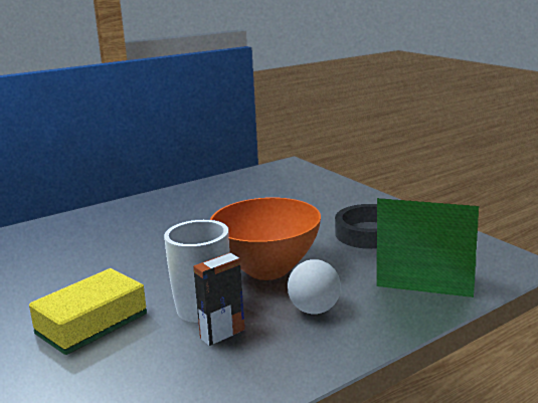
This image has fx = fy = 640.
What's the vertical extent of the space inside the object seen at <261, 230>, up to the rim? ~6.4 cm
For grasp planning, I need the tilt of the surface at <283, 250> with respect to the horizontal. ~71°
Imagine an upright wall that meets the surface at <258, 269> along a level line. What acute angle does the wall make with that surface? ~37°
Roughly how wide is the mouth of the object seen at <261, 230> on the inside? ~12.6 cm
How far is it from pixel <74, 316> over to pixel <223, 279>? ~14.9 cm
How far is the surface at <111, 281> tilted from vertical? ~90°
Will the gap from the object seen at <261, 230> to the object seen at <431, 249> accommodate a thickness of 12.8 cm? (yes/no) no
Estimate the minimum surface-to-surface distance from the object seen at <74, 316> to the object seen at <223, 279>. ~8.2 cm
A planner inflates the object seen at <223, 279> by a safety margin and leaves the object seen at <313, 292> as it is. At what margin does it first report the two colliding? ~5.2 cm
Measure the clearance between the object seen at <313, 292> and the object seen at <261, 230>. ~2.4 cm
